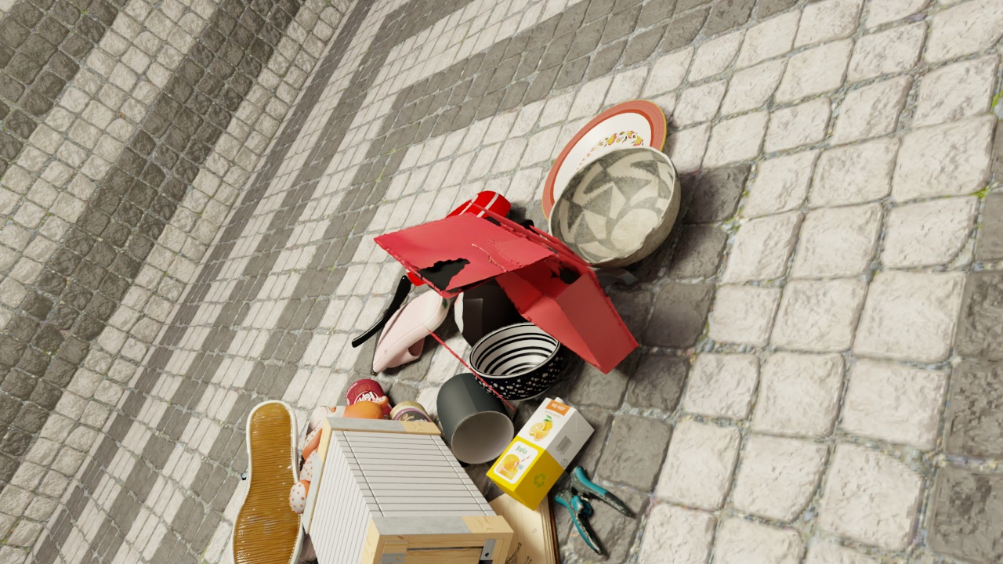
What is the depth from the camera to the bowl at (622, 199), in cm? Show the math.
Opposite edges: (552, 207), (680, 206)
Physical span across the line of sight ≈ 16.4 cm
Span in the image = √((680 − 552)² + (207 − 206)²) = 128 px
Focal length ≈ 720 px
Depth = focal length × physical span ÷ span in the image = 720 × 16.4 ÷ 128 = 92.2 cm
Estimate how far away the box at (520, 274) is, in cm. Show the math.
Opposite edges: (376, 239), (636, 346)
Physical span across the line of sight ≈ 31.8 cm
Span in the image = √((636 − 376)² + (346 − 239)²) = 281 px
Depth = focal length × physical span ÷ span in the image = 720 × 31.8 ÷ 281 = 81.5 cm
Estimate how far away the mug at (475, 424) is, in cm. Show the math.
Opposite edges: (451, 377), (493, 460)
Physical span across the line of sight ≈ 12.2 cm
Span in the image = √((493 − 451)² + (460 − 377)²) = 93 px
Depth = focal length × physical span ÷ span in the image = 720 × 12.2 ÷ 93 = 94.5 cm
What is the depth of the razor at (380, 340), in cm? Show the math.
Opposite edges: (394, 312), (377, 374)
Physical span across the line of sight ≈ 11.6 cm
Span in the image = √((394 − 377)² + (374 − 312)²) = 64 px
Depth = focal length × physical span ÷ span in the image = 720 × 11.6 ÷ 64 = 130.5 cm
